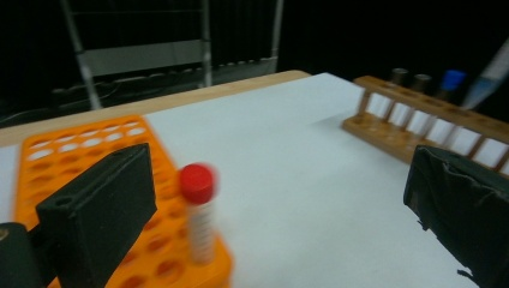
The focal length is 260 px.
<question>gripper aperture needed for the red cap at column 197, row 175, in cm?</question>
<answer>around 1.6 cm</answer>
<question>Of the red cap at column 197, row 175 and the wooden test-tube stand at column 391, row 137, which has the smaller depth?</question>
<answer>the red cap</answer>
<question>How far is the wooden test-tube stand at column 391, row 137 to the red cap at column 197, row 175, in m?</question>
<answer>around 0.346 m</answer>
